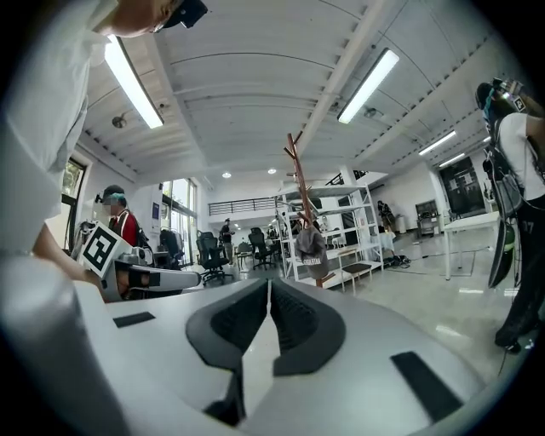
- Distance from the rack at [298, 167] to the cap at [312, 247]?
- 18.0 in
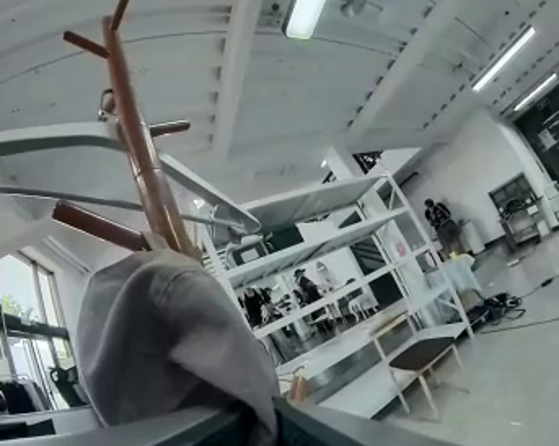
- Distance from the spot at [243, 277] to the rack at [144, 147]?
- 60.8 in
